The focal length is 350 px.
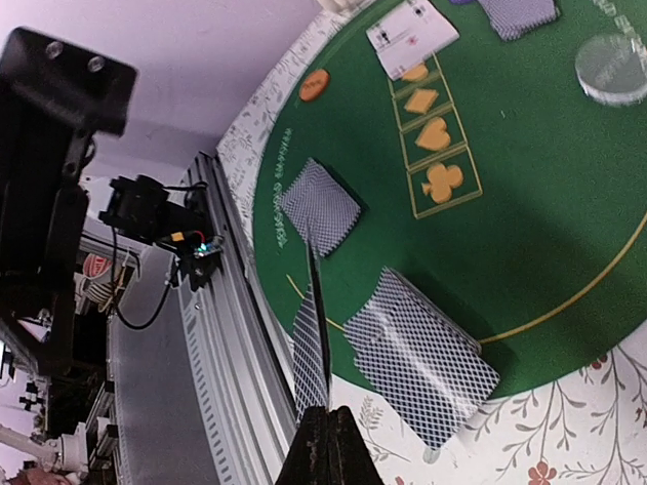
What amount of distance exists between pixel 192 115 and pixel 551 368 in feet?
2.198

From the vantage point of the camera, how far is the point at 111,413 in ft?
2.108

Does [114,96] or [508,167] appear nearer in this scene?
[114,96]

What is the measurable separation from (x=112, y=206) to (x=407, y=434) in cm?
42.7

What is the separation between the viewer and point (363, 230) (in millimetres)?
290

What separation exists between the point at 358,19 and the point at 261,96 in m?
0.207

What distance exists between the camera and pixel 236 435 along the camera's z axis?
314mm

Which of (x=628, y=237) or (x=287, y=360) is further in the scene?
(x=287, y=360)

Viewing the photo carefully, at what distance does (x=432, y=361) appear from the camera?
0.612 ft

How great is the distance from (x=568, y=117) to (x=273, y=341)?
1.038 feet

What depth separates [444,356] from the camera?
183mm

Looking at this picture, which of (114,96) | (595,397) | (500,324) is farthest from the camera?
(500,324)

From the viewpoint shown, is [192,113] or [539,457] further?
[192,113]

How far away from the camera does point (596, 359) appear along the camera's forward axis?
5.56 inches

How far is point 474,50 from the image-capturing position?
0.260 metres

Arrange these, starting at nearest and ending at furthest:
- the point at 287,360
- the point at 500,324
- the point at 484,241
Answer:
the point at 500,324
the point at 484,241
the point at 287,360

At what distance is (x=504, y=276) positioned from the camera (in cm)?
19.5

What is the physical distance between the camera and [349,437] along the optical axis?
7.4 cm

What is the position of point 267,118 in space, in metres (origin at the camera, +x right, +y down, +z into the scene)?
(-0.084, -0.186, 0.497)

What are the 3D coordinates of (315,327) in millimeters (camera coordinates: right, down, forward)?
(-2, 23, 94)

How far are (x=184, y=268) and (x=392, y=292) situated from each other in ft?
1.338

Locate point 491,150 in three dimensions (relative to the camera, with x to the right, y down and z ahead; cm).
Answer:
(12.1, -6.6, 22.6)

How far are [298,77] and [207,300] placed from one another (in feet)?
1.120
